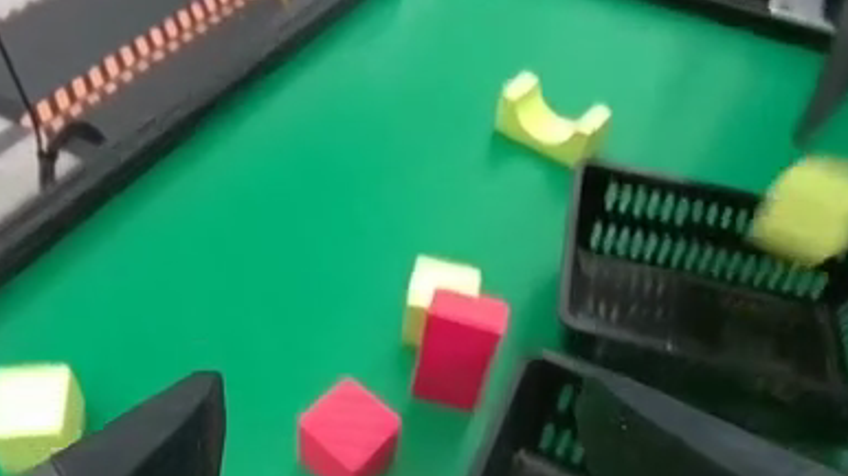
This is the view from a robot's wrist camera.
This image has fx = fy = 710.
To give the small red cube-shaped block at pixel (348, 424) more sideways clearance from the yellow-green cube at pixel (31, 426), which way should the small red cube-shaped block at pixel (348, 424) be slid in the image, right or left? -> Right
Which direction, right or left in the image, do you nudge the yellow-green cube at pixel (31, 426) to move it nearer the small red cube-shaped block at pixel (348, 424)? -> Right
